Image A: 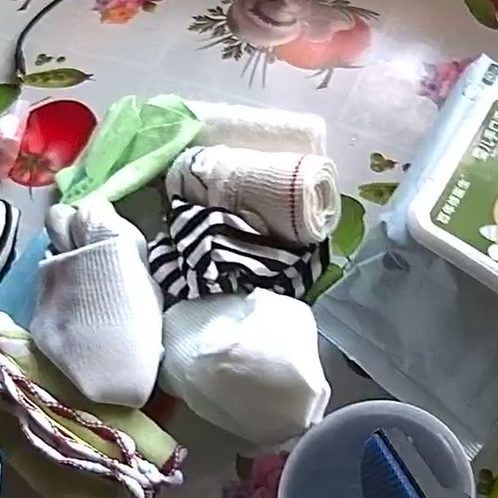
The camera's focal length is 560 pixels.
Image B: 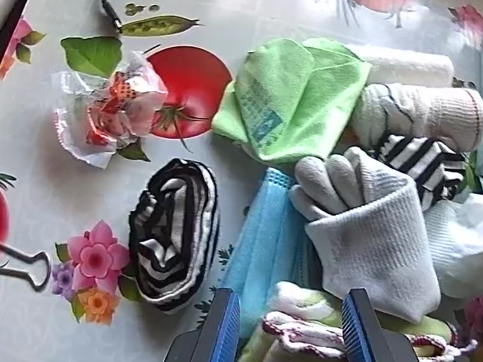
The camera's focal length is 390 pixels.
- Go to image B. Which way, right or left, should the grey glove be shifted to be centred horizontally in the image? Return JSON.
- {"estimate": "left"}
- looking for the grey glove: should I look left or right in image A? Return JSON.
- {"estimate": "left"}
